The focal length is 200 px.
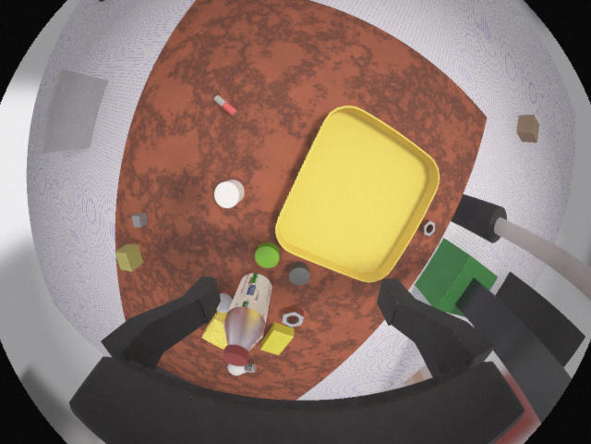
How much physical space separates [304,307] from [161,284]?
31.8cm

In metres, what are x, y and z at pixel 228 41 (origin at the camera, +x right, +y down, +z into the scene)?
(-0.110, -0.297, 0.215)

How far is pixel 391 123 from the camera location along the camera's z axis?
25.8 cm

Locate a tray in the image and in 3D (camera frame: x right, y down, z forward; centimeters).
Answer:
(357, 196), at (9.6, -3.9, 29.2)

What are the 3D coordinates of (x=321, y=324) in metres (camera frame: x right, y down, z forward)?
(0.055, 0.215, 0.376)

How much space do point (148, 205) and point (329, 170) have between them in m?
0.332

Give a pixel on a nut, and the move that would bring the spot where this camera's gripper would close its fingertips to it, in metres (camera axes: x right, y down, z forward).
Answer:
(293,320), offset (-0.007, 0.152, 0.246)

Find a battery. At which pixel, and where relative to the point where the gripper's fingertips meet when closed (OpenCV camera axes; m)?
(225,105), offset (-0.105, -0.214, 0.131)

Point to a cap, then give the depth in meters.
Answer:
(267,254), 0.308 meters

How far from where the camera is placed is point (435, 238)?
31.6 cm

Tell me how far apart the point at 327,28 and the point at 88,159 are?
201.9 cm

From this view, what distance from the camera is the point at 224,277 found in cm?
34.2

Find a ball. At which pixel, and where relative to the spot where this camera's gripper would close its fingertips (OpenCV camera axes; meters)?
(224,302), offset (-0.130, 0.103, 0.210)

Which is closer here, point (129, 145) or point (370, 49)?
point (370, 49)

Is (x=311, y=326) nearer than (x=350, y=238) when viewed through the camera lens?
No

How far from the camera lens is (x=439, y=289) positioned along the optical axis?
39.82 inches

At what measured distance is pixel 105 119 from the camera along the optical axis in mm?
886

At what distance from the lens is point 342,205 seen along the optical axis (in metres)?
0.297

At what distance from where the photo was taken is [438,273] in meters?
1.081

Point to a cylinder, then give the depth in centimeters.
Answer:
(229, 193), 26.5 centimeters

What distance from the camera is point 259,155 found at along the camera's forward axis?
0.912 ft

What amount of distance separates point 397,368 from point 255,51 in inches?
108.80
